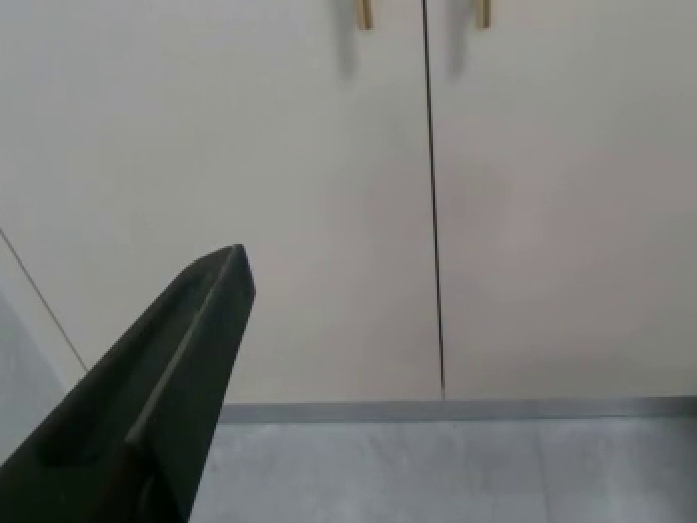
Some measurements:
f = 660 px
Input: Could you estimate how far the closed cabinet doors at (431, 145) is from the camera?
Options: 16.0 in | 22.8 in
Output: 22.8 in
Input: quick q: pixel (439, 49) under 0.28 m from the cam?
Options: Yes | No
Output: No
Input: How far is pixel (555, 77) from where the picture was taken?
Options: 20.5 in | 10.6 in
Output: 20.5 in
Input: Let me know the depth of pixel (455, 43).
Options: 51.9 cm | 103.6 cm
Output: 51.9 cm
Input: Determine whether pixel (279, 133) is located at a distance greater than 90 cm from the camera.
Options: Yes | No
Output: No
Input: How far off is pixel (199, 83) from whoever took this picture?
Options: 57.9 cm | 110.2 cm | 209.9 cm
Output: 57.9 cm
